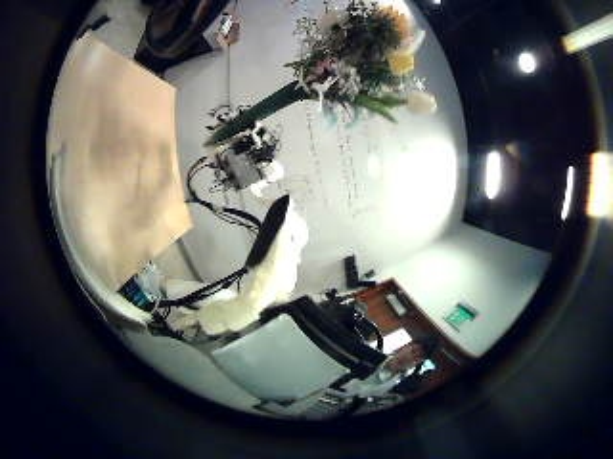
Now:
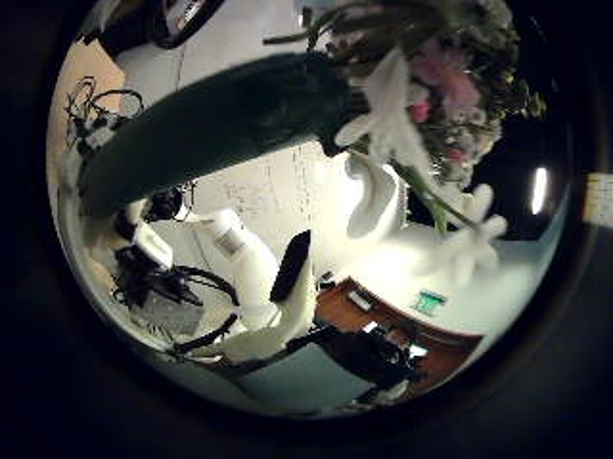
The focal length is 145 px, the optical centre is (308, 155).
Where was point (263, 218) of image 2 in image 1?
[312, 210]
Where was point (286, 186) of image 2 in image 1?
[335, 180]
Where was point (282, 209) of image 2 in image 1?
[331, 202]
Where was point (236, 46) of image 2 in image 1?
[278, 50]
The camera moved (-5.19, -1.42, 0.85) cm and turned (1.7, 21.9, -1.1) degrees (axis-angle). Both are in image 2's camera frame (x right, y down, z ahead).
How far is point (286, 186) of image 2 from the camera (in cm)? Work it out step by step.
In image 1: (335, 180)
Lens distortion: small
Without the rotation = (335, 180) rotated by (-1.7, -21.9, 1.1) degrees = (278, 185)
Shift in x = 278 - 286 = -8 px, too small to triangulate
Estimated depth ≈ 113.4 cm
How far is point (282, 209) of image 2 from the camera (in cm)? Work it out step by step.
In image 1: (331, 202)
Lens distortion: small
Without the rotation = (331, 202) rotated by (-1.7, -21.9, 1.1) degrees = (274, 207)
Shift in x = 274 - 282 = -8 px, too small to triangulate
Estimated depth ≈ 110.9 cm
